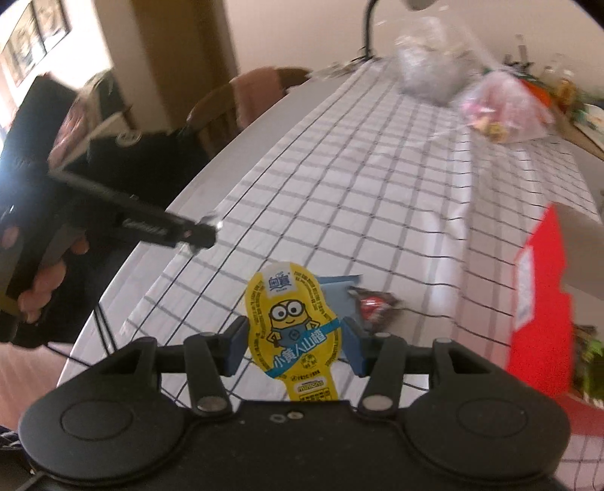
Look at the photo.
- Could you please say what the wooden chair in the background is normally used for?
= It is normally used for sitting on.
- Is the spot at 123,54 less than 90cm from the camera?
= no
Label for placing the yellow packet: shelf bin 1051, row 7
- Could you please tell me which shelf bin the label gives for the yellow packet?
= Shelf bin 1051
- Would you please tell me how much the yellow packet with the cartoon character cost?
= I can't tell from the photo.
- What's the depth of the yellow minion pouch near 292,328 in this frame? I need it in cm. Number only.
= 13.9
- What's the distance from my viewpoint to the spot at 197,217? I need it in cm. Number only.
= 39.8
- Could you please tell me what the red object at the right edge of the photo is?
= An open red box
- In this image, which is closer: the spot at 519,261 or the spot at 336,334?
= spot at 336,334
